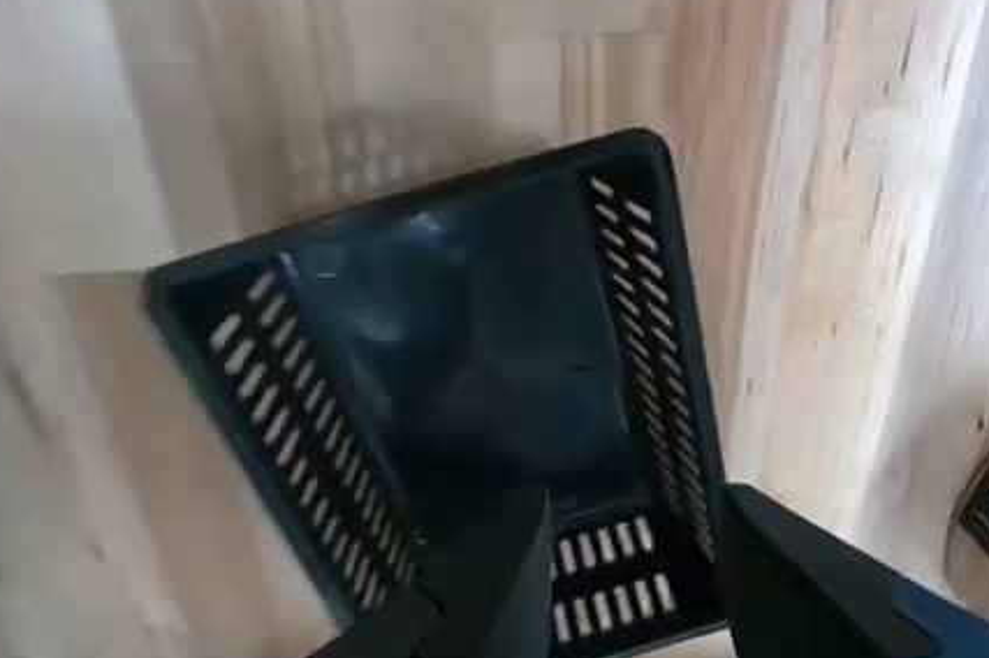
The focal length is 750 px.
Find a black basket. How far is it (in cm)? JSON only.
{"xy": [436, 344], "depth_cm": 22.7}
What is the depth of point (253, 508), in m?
0.25
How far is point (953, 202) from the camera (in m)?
0.23
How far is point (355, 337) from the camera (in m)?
0.22
